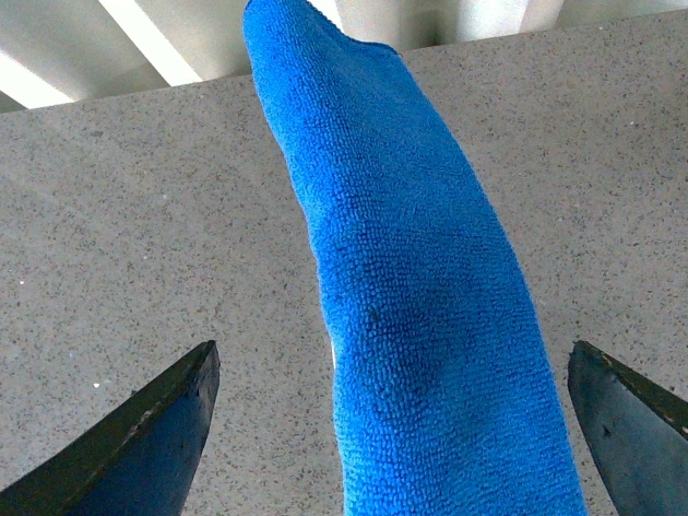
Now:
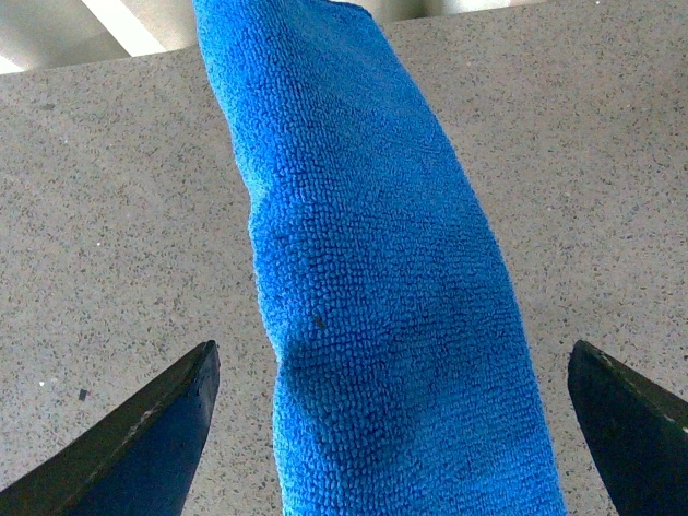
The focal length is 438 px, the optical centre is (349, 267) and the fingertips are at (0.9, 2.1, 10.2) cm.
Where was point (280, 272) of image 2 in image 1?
[340, 277]
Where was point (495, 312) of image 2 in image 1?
[513, 310]
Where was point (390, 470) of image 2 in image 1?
[433, 434]
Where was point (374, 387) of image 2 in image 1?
[418, 368]
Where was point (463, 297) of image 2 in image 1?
[486, 297]
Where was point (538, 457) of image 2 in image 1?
[554, 433]
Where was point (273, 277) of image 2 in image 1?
[335, 280]
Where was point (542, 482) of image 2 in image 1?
[557, 454]
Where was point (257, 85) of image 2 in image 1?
[313, 124]
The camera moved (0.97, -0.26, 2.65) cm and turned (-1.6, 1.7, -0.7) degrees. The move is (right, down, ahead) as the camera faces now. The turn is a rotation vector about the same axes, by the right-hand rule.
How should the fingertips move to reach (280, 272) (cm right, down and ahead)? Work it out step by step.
Match in image 1: (340, 277)
Lens distortion: small
Without the rotation = (340, 277) rotated by (1.6, -1.7, 0.7) degrees = (327, 265)
Parallax in x = 327 − 280 = 47 px
Pixels from centre = 327 − 349 = -22 px
Depth = (focal length × move right − pixels from centre × move ahead) / parallax = (438 × 0.97 − (-22) × 2.65) / 47 = (424.86 − (-58.3)) / 47 = 483.16 / 47 = 10.3 cm
Right of the camera = (x − centre x) × depth / focal length = (280 − 349) × 10.3 / 438 = -1.6 cm
Down from the camera = (y − centre y) × depth / focal length = (272 − 267) × 10.3 / 438 = 0.1 cm
From the fingertips = (right, down, depth) − fingertips = (-1.6, 0.1, 10.3) − (0.9, 2.1, 10.2) = (-2.5, -2.0, 0.1) cm
Would the fingertips close on that exact spot? maybe
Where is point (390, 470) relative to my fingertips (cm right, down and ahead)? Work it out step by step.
Match in image 1: (433, 434)
Lens distortion: small
Without the rotation = (433, 434) rotated by (1.6, -1.7, 0.7) degrees = (417, 420)
Parallax in y = 420 − 470 = -50 px
Pixels from centre = 420 − 267 = 153 px
Depth = (focal length × move down − pixels from centre × move ahead) / parallax = (438 × (-0.26) − 153 × 2.65) / (-50) = (-113.88 − 405.45) / (-50) = -519.33 / (-50) = 10.4 cm
Right of the camera = (x − centre x) × depth / focal length = (390 − 349) × 10.4 / 438 = 1.0 cm
Down from the camera = (y − centre y) × depth / focal length = (470 − 267) × 10.4 / 438 = 4.8 cm
From the fingertips = (right, down, depth) − fingertips = (1.0, 4.8, 10.4) − (0.9, 2.1, 10.2) = (0.1, 2.7, 0.2) cm
Would the fingertips close on that exact spot? no
